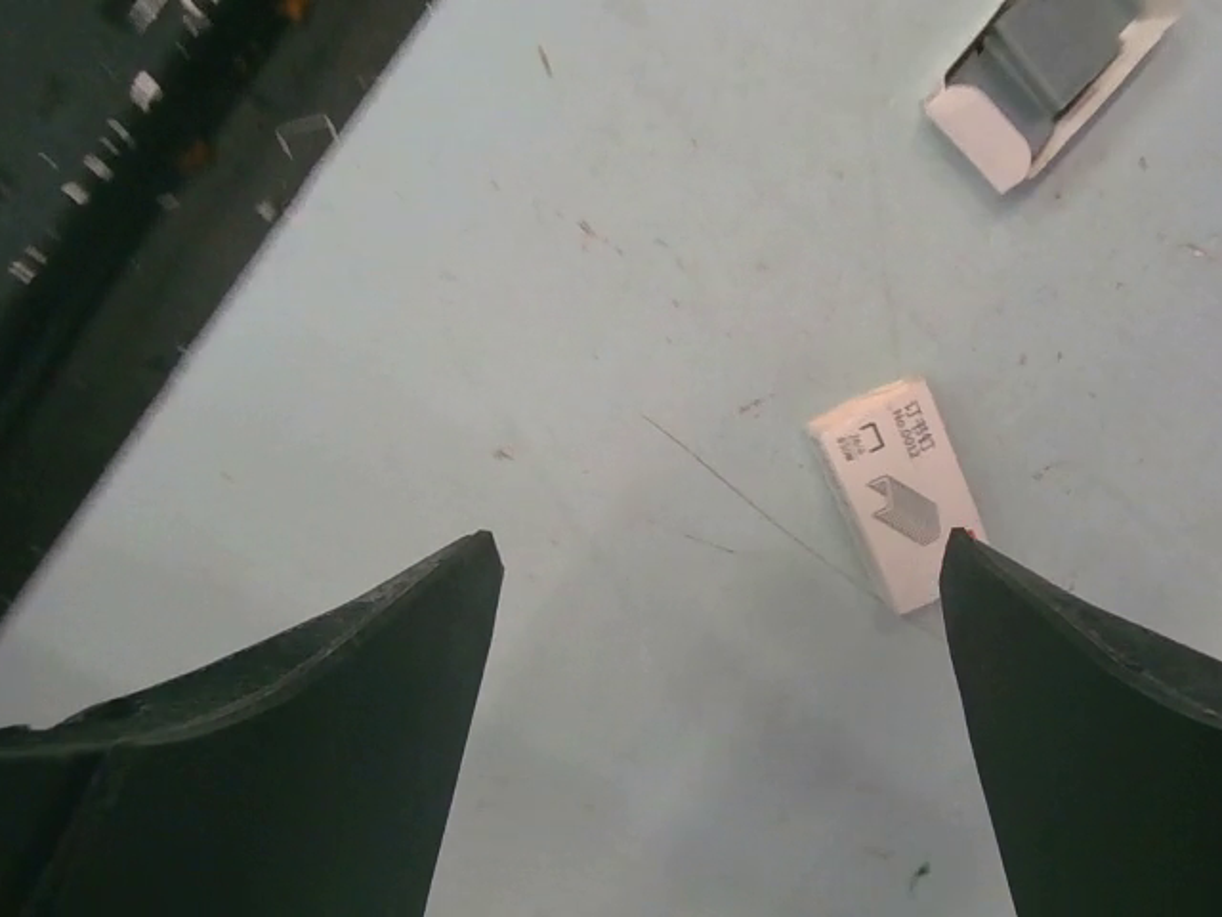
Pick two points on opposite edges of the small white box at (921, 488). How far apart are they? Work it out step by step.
Actual size: about 3.1 cm
Edge pixels: (848, 521), (961, 471)
Size in the image = sqrt((961 - 848)^2 + (521 - 471)^2) = 124 px
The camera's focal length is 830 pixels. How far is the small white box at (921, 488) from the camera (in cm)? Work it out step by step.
Depth = focal length * actual size / size in the image = 830 * 3.1 / 124 = 20.8 cm
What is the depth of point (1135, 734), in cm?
8.0
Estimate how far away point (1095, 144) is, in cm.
21.3
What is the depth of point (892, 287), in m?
0.213
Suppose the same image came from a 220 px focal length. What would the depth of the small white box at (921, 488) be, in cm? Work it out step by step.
Depth = focal length * actual size / size in the image = 220 * 3.1 / 124 = 5.5 cm
